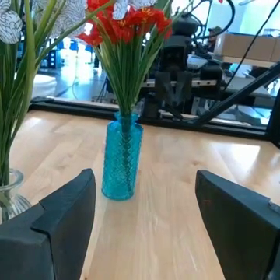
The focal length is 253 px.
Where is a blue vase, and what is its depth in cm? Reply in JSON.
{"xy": [122, 159], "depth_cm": 36.5}
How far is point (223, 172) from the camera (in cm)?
51.7
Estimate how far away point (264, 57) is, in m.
2.09
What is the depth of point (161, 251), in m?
0.31
